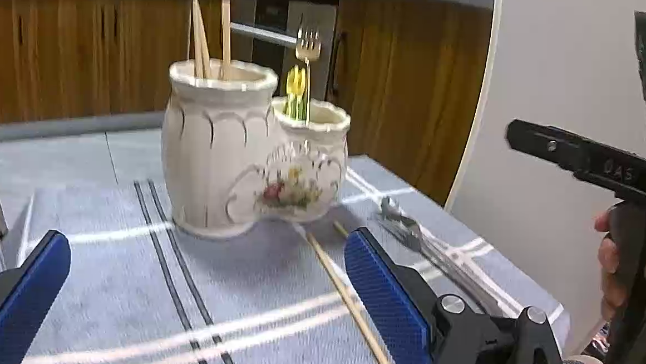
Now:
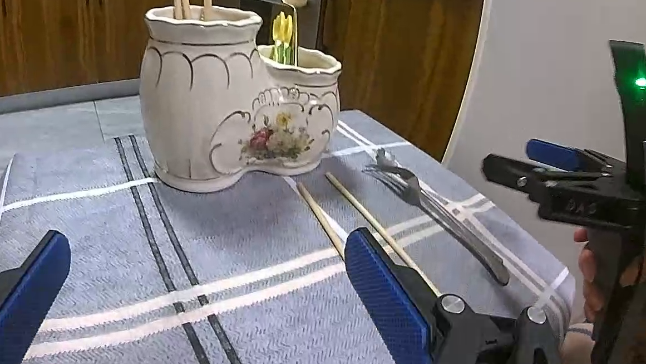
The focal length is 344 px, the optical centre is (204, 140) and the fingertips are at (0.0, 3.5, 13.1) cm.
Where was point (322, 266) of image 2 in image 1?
[326, 309]
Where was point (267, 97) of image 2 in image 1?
[281, 153]
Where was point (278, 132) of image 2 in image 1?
[289, 185]
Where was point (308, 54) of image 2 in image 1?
[319, 108]
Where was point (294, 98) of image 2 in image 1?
[305, 154]
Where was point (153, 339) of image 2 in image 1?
out of view
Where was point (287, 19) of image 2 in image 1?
[301, 73]
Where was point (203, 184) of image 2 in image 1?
[219, 231]
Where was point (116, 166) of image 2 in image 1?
[135, 211]
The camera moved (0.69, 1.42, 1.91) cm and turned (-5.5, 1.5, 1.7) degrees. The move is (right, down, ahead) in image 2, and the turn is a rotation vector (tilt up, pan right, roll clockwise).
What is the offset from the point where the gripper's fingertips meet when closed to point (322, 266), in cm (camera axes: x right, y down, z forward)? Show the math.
In image 1: (326, 309)
Lens distortion: too large to triangulate
Depth by eye ≈ 20.3 cm
Right of the camera ≈ 7.6 cm
Down from the camera ≈ 8.2 cm
Offset = (right, down, depth) - fingertips = (7.6, 8.2, 20.3) - (0.0, 3.5, 13.1) = (7.6, 4.7, 7.2) cm
If I closed now, would that point be between the fingertips? no
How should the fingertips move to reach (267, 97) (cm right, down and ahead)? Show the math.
In image 1: (281, 153)
Lens distortion: small
With the camera's turn undone = (281, 153) rotated by (5.5, -1.5, -1.7) degrees = (272, 118)
Parallax in y = 118 - 97 = 21 px
Pixels from centre = 118 - 140 = -22 px
Depth = (focal length * move down - pixels from centre * move ahead) / parallax = (344 * 1.42 - (-22) * 1.91) / 21 = (488.48 - (-42.02)) / 21 = 530.5 / 21 = 25.3 cm
Right of the camera = (x - centre x) * depth / focal length = (267 - 204) * 25.3 / 344 = 4.6 cm
Down from the camera = (y - centre y) * depth / focal length = (97 - 140) * 25.3 / 344 = -3.2 cm
Offset = (right, down, depth) - fingertips = (4.6, -3.2, 25.3) - (0.0, 3.5, 13.1) = (4.6, -6.7, 12.2) cm
If I closed now, would that point be between the fingertips? no
